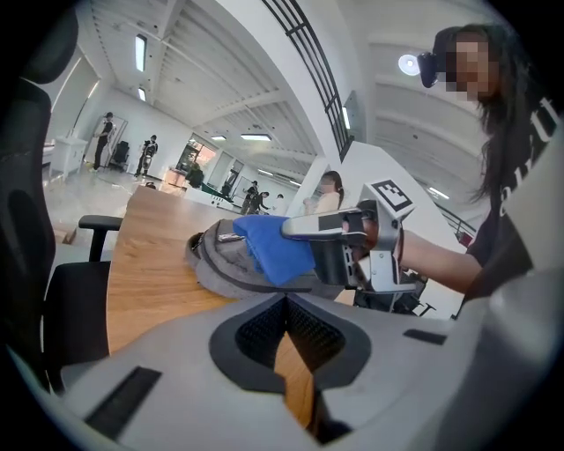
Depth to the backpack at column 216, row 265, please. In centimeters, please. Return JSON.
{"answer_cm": 23.5}
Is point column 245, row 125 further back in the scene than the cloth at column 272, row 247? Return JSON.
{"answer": true}
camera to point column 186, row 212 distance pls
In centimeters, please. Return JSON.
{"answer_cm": 53.3}
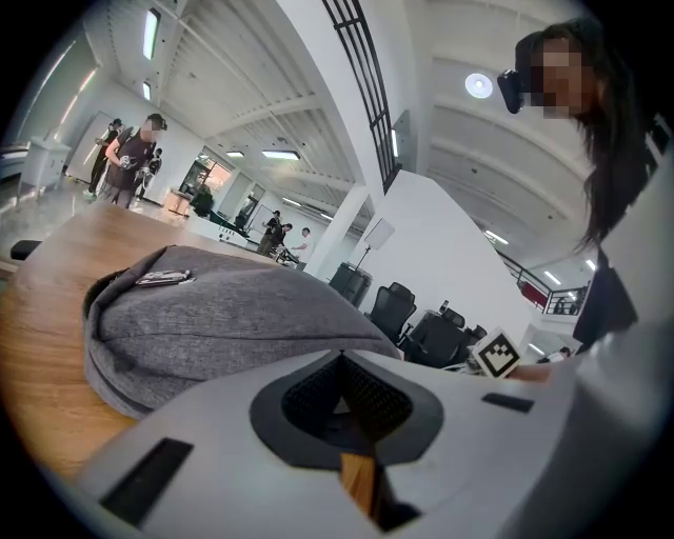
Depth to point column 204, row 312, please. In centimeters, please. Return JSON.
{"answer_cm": 11.3}
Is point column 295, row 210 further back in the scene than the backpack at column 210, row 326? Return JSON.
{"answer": true}
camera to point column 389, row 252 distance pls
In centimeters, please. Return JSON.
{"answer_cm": 291.3}
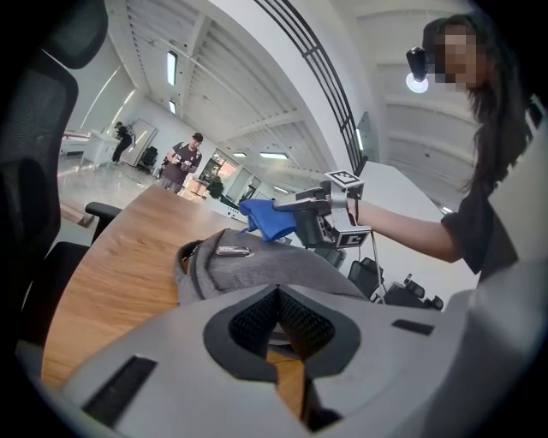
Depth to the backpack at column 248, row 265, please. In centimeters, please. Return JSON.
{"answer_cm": 20.9}
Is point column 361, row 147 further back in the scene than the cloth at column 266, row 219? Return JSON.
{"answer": true}
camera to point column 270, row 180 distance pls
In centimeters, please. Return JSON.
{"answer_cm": 521.9}
